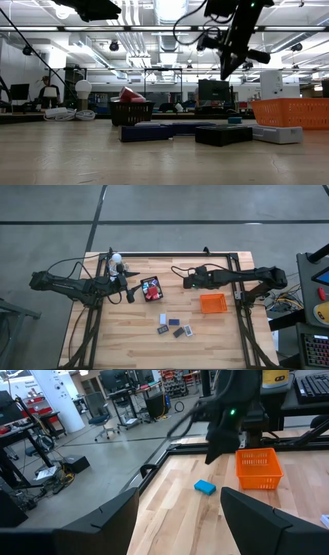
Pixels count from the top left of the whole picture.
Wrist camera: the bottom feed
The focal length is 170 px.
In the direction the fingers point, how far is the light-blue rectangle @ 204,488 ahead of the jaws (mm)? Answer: 367 mm.
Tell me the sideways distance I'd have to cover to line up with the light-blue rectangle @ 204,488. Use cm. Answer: I'd say 10.9 cm right.
